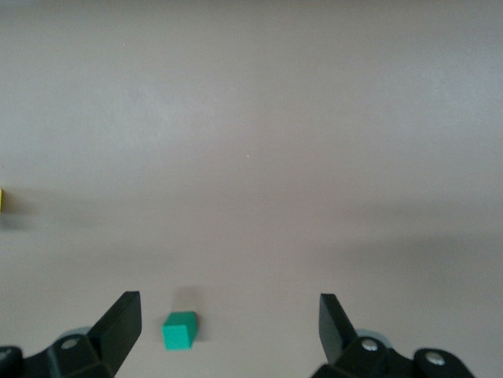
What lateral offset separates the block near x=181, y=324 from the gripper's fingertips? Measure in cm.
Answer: Left 11.7 cm
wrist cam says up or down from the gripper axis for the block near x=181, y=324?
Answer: Down
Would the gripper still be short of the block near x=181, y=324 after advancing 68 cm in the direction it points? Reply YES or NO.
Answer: NO
